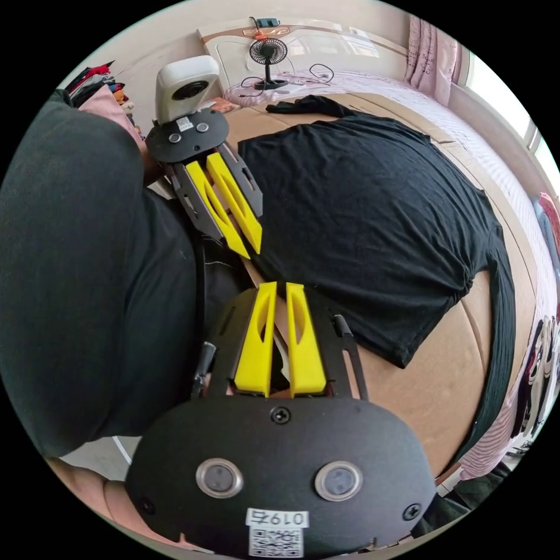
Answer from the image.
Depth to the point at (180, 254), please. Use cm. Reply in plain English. Maybe 17.7 cm.
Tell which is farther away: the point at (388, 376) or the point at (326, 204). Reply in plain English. The point at (326, 204) is the farther one.
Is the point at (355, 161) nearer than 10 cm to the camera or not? No.
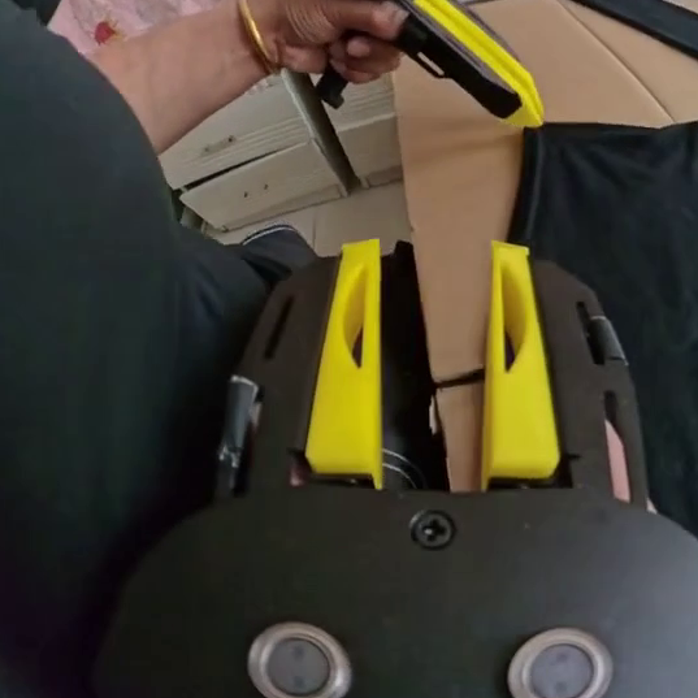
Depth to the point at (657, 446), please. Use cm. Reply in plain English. Maybe 16.4 cm.
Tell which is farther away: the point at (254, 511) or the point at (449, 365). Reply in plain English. The point at (449, 365) is the farther one.
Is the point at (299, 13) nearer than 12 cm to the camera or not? No.
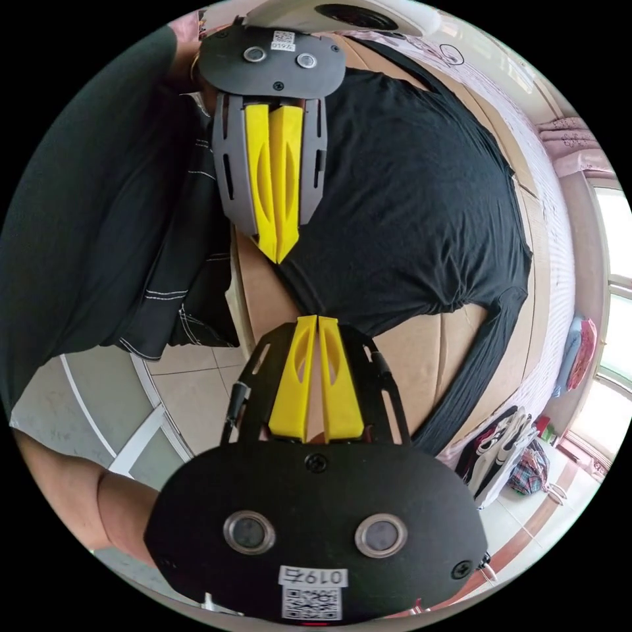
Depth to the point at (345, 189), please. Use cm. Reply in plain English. Maybe 19.5 cm.
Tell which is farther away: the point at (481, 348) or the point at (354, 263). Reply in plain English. The point at (481, 348) is the farther one.
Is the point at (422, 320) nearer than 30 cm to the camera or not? Yes.
